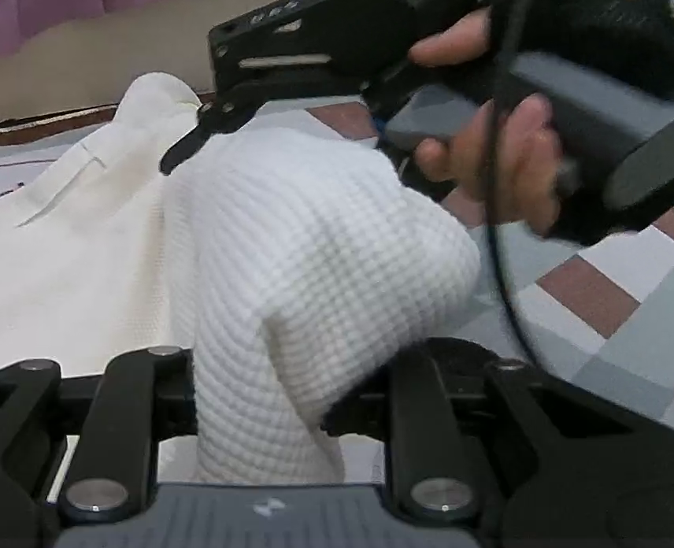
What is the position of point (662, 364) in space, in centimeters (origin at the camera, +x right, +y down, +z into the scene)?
(22.7, 7.0, 36.0)

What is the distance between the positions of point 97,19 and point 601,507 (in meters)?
0.44

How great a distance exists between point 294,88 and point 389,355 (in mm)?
181

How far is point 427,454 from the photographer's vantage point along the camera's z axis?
7.3 cm

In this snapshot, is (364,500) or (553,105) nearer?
(364,500)

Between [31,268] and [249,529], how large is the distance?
0.27m

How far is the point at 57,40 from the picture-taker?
1.228 ft

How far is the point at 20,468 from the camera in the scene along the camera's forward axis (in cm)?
6.9

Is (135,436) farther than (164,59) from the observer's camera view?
No

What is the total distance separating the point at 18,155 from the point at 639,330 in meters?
0.46

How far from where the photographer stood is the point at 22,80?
1.235 feet

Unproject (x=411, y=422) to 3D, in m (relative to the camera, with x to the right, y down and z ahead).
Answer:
(0.011, 0.021, 0.080)

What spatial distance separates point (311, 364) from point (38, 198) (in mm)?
291

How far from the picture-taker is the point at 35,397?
0.08 meters

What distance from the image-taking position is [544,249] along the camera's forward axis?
437 mm

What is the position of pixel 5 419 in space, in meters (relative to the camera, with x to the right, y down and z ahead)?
(-0.046, 0.022, 0.072)

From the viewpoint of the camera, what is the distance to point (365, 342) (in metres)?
0.09

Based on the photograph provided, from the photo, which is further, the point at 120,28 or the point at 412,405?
the point at 120,28

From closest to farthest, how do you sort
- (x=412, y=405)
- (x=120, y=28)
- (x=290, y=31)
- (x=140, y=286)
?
(x=412, y=405), (x=290, y=31), (x=140, y=286), (x=120, y=28)

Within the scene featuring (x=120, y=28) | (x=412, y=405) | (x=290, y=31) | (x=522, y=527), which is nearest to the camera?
(x=522, y=527)

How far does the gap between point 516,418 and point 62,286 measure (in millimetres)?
254

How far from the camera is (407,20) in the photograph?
23.9 centimetres

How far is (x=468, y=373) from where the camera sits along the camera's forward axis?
0.319 feet
